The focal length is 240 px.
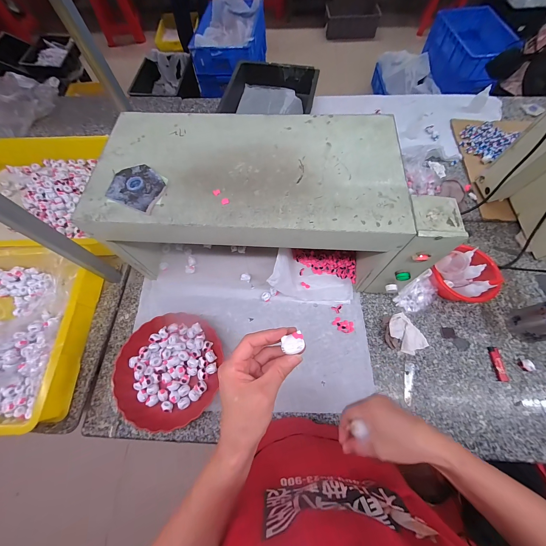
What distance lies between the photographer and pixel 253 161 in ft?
1.50

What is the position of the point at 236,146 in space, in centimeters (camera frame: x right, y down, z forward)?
(-7.2, -25.2, 47.5)

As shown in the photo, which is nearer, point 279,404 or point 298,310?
point 279,404

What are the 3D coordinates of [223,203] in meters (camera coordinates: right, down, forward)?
(-0.086, -0.122, 0.418)

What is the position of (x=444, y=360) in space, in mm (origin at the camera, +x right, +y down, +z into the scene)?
(411, 210, 575)

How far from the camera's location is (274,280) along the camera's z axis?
1.870 ft

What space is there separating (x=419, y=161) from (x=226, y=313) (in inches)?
28.46

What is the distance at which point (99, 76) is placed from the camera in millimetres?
605

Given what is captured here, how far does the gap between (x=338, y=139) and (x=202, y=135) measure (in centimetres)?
27.8

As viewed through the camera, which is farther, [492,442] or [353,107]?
[353,107]

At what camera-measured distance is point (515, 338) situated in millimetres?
586

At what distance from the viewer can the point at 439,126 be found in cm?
88.3

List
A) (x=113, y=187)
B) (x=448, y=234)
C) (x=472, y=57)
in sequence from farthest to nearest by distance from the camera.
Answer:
(x=472, y=57)
(x=113, y=187)
(x=448, y=234)

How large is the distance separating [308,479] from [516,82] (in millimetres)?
1728

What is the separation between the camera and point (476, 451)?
50.4 centimetres

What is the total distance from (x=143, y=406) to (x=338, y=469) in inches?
17.26

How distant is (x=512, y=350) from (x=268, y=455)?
0.63 m

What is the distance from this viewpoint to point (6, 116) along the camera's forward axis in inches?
34.93

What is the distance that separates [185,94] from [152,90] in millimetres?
335

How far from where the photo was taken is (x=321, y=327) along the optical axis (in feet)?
2.01

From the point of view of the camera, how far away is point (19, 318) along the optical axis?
1.971 ft

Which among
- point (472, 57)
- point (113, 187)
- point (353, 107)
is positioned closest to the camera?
point (113, 187)

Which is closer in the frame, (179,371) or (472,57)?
(179,371)
